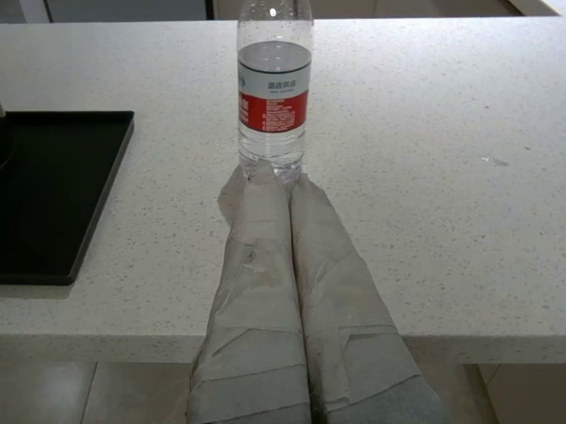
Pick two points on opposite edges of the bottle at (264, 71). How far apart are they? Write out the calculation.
Actual size ~ 6.0 cm
Opposite edges: (238, 71), (309, 71)
Size in the image = 309 - 238 = 71 px
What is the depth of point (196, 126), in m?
0.55
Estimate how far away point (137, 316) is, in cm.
35.9
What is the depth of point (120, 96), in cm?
59.4
